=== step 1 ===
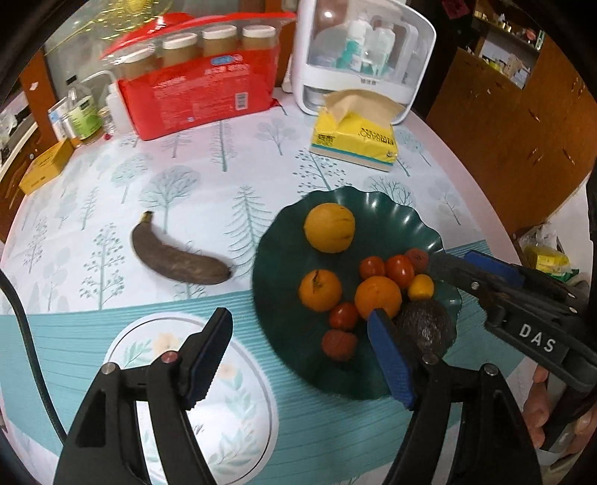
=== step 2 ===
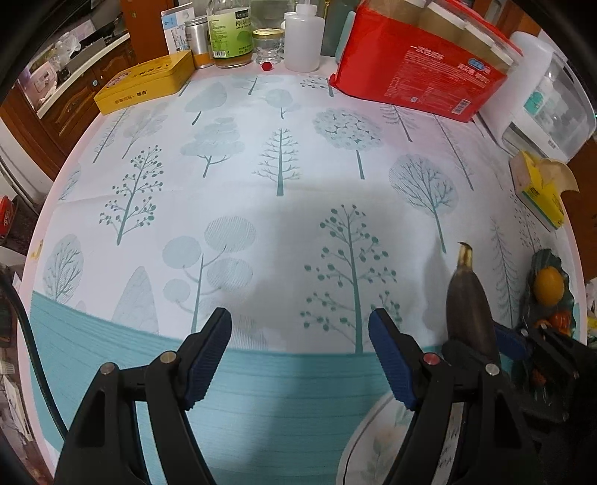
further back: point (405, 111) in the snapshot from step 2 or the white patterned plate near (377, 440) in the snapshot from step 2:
point (405, 111) in the snapshot from step 2
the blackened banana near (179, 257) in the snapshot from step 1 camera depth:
8.0 inches
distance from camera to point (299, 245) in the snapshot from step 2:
7.2 inches
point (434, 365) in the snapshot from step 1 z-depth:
2.6 inches
